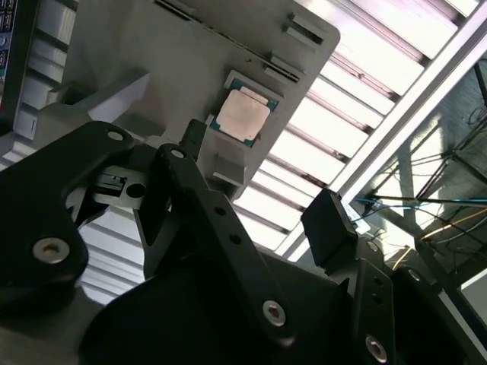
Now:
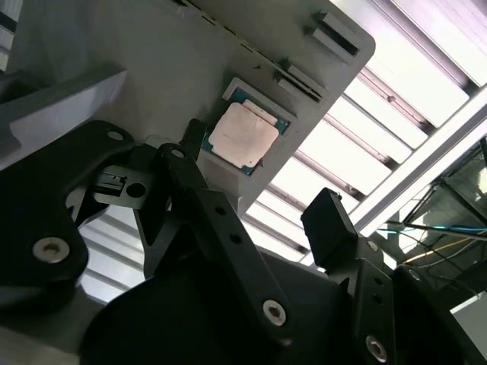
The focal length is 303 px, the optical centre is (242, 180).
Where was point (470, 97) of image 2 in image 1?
[425, 68]
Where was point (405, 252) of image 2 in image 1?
[422, 227]
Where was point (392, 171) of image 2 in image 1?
[369, 135]
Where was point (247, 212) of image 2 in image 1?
[253, 179]
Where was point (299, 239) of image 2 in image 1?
[300, 200]
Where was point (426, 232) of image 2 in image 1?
[443, 206]
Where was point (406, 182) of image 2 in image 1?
[382, 144]
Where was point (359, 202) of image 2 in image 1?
[345, 164]
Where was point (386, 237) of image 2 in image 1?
[402, 214]
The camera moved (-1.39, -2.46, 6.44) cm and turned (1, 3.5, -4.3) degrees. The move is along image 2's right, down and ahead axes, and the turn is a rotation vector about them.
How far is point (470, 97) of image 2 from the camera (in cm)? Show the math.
In image 1: (425, 68)
Lens distortion: small
Without the rotation = (425, 68) rotated by (-1, -3.5, 4.3) degrees = (407, 90)
Disparity in x = 407 - 470 = -63 px
Pixels from centre = 407 - 242 = 165 px
Depth = (focal length * move right - pixels from centre * move ahead) / disparity = (303 * (-1.39) - 165 * 6.44) / (-63) = (-421.17 - 1062.6) / (-63) = -1483.77 / (-63) = 23.6 cm
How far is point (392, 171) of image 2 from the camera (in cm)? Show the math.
In image 1: (369, 135)
Lens distortion: small
Without the rotation = (369, 135) rotated by (-1, -3.5, 4.3) degrees = (350, 150)
Disparity in x = 350 - 392 = -42 px
Pixels from centre = 350 - 242 = 108 px
Depth = (focal length * move right - pixels from centre * move ahead) / disparity = (303 * (-1.39) - 108 * 6.44) / (-42) = (-421.17 - 695.52) / (-42) = -1116.69 / (-42) = 26.6 cm
